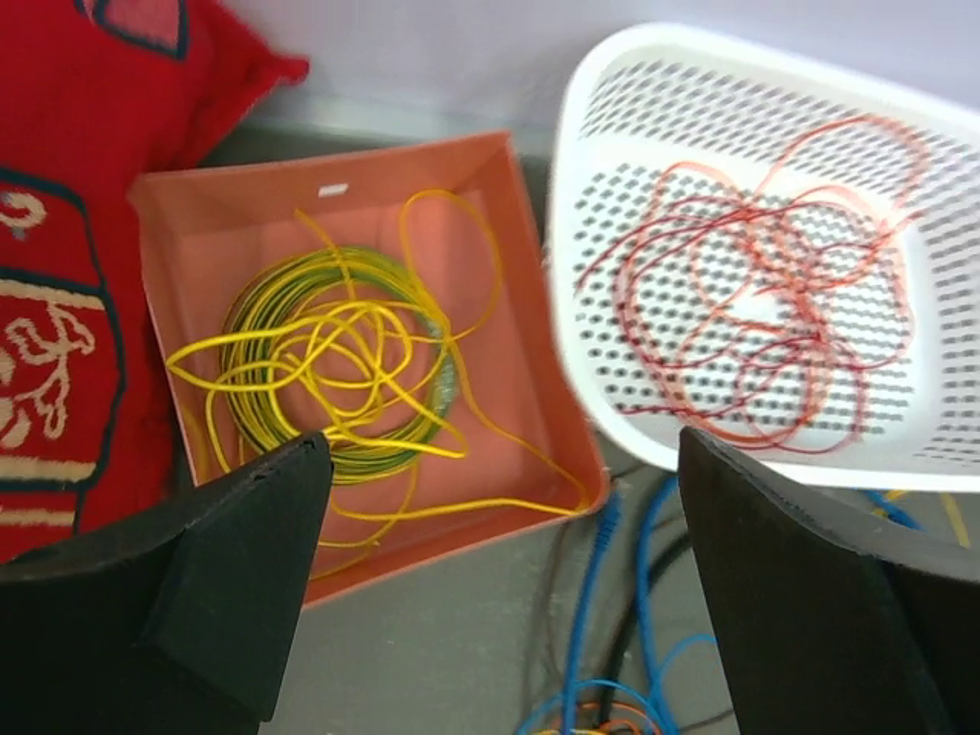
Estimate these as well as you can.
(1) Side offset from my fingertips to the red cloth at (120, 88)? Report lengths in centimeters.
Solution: Left: 14.3 cm.
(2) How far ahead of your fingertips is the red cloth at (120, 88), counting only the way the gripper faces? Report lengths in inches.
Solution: 5.5 in.
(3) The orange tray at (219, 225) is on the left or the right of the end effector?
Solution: Left.
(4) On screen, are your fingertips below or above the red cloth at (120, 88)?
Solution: Below.
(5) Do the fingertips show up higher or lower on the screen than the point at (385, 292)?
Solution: Lower.
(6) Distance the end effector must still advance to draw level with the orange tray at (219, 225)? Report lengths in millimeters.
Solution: 177 mm.
